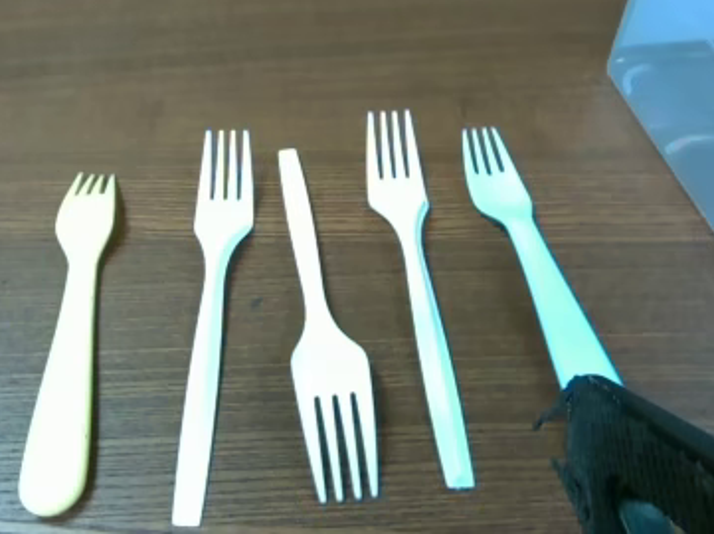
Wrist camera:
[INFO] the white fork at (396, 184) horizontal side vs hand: right
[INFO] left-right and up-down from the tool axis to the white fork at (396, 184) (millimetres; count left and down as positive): -62, 63
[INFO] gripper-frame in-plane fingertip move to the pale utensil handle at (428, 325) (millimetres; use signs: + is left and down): -64, 89
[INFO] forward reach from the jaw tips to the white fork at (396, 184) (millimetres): 200
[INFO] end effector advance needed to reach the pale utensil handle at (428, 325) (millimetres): 130
